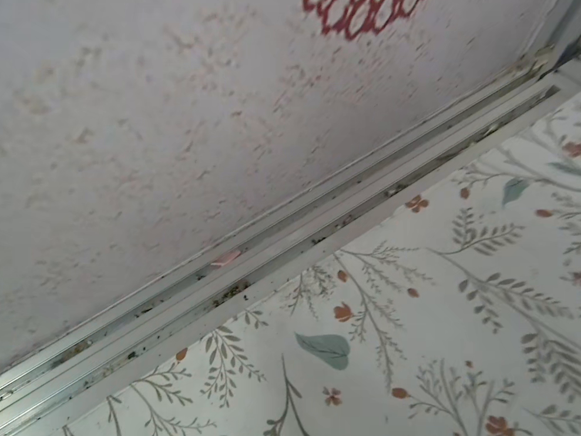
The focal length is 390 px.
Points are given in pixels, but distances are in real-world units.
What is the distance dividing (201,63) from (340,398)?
7.53 inches

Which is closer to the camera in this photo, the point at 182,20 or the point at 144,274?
the point at 182,20

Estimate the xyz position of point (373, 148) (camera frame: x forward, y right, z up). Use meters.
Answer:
(0.397, 0.074, 0.061)

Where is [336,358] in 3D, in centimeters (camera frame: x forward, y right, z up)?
(24.0, 2.5, -7.9)

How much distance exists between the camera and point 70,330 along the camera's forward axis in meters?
0.278

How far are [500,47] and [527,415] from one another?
1.061 feet

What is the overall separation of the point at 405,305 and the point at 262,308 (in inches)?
3.55

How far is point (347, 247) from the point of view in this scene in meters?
0.284

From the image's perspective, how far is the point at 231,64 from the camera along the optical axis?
0.224 m

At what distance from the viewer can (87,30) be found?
16.2 centimetres

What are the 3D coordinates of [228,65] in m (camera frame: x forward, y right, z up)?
(0.224, -0.037, 0.080)

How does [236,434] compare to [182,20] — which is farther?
[236,434]

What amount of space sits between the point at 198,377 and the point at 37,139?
151 millimetres

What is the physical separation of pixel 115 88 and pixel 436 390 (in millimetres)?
231

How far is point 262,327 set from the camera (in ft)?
0.811

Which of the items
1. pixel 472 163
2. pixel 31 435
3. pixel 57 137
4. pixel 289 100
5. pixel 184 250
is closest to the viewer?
pixel 57 137

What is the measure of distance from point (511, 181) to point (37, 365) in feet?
1.205

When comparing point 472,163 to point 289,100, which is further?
point 472,163

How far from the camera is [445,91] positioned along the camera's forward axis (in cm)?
41.4

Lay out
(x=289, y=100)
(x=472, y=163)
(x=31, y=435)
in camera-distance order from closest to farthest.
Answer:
(x=31, y=435) → (x=289, y=100) → (x=472, y=163)

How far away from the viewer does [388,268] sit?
0.906 feet

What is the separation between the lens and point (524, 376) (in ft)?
0.800

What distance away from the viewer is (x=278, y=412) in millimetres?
220
